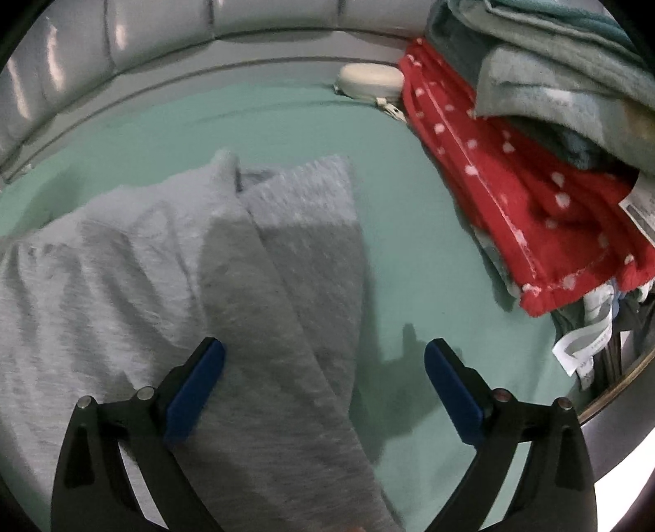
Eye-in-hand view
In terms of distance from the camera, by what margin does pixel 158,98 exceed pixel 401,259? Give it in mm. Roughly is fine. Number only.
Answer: 107
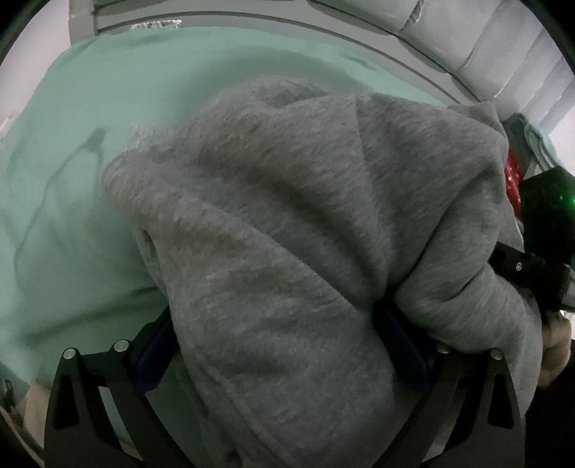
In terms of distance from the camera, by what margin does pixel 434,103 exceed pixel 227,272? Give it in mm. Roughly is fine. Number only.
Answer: 272
